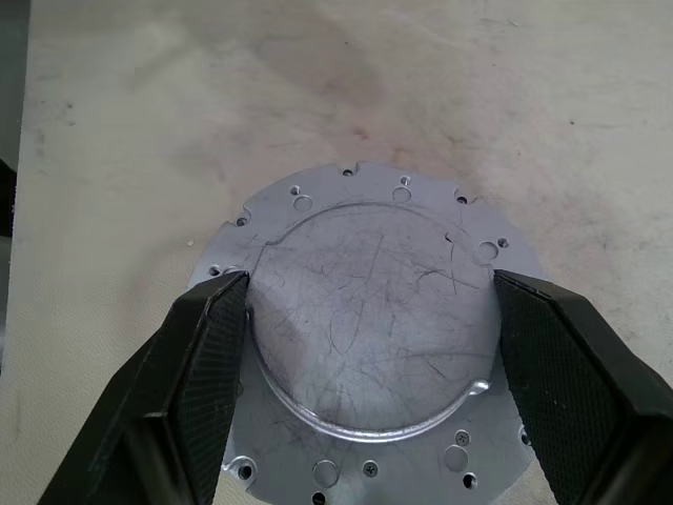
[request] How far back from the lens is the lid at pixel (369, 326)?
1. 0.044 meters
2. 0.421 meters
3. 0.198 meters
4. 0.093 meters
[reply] 4
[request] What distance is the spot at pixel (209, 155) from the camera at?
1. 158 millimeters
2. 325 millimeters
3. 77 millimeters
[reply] 1
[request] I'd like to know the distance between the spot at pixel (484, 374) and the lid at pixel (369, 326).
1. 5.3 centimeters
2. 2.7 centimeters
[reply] 2
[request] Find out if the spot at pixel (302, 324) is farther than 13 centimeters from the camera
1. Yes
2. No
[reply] 2
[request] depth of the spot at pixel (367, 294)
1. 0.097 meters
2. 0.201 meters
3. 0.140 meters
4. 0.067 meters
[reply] 1
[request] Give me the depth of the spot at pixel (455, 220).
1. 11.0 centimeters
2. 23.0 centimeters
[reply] 1
